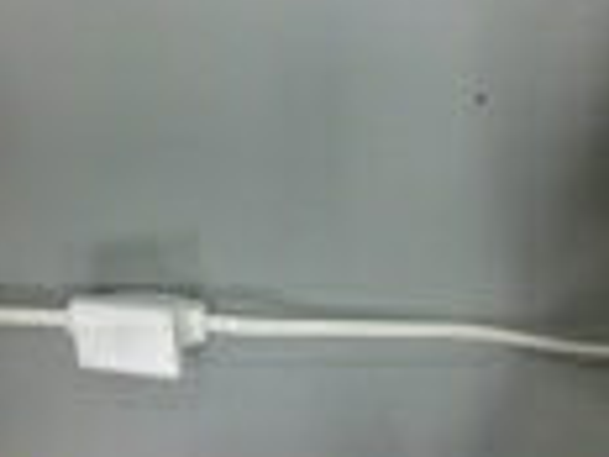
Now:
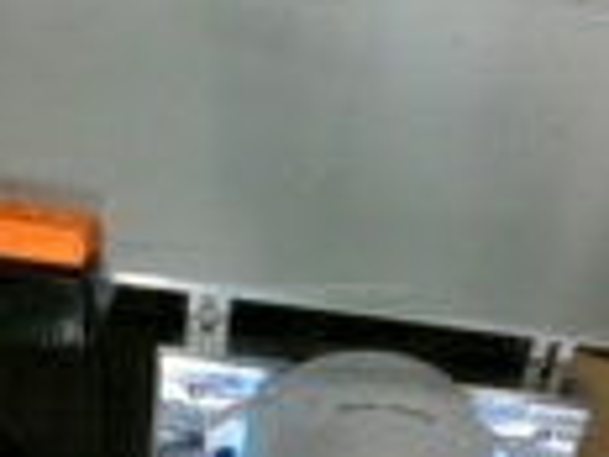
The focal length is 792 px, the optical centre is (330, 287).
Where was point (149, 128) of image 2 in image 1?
[80, 455]
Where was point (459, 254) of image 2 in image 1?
out of view
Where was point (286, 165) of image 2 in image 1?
out of view
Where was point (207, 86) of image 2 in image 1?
[117, 421]
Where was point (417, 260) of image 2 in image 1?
out of view
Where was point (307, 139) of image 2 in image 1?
[197, 445]
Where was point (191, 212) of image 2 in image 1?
out of view
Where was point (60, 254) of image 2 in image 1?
out of view
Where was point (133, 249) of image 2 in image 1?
out of view
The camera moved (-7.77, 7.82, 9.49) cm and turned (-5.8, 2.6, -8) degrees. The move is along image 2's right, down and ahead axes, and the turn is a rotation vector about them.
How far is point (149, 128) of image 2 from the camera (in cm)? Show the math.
Same point in image 1: (80, 455)
Lens distortion: small
Corrected for the turn = (80, 455) rotated by (5.8, -2.6, 8) degrees = (28, 336)
Disparity in y = 336 - 128 = 208 px
Pixels from centre = 336 - 287 = 49 px
Depth = (focal length × move down - pixels from centre × move ahead) / disparity = (792 × 7.82 - 49 × 9.49) / 208 = (6193.44 - 465.01) / 208 = 5728.43 / 208 = 27.5 cm
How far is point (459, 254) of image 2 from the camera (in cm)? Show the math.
Same point in image 1: out of view, so can't triangulate
Depth by eye ≈ 30.0 cm
